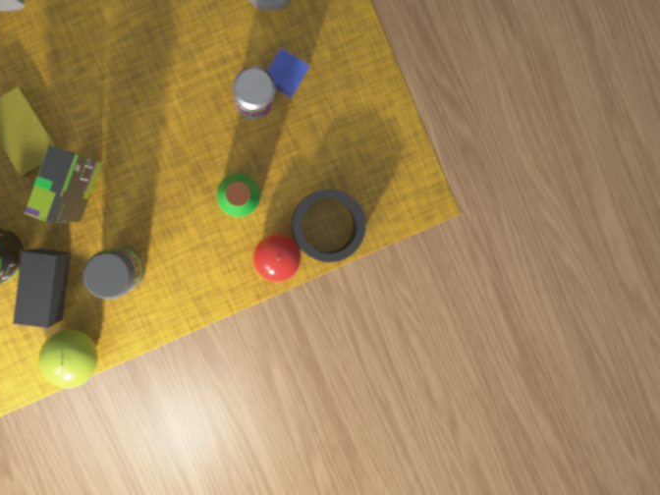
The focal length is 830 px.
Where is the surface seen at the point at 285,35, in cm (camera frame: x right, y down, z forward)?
(-6.2, -29.6, 116.3)

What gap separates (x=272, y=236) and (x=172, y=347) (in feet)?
2.556

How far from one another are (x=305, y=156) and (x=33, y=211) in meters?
0.382

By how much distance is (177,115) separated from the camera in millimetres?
1154

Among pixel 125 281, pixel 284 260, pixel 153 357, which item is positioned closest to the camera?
pixel 125 281

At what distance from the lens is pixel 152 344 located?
116.4 centimetres

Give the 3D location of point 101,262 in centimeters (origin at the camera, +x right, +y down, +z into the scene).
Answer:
(-28.1, 1.9, 101.9)

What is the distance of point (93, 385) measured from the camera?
1810 millimetres

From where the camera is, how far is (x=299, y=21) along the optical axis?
1164 millimetres

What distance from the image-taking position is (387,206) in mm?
1186

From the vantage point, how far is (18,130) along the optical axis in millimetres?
1109

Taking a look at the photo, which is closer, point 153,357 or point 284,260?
point 284,260

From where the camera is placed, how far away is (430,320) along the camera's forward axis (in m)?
1.872

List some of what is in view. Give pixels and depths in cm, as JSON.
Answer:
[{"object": "jar", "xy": [114, 272], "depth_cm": 102.1}, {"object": "box", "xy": [41, 288], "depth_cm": 106.3}, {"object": "bottle", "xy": [238, 194], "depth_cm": 102.5}]

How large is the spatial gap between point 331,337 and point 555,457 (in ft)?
1.915

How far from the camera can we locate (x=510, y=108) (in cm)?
186.8

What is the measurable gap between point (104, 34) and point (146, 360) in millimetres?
874
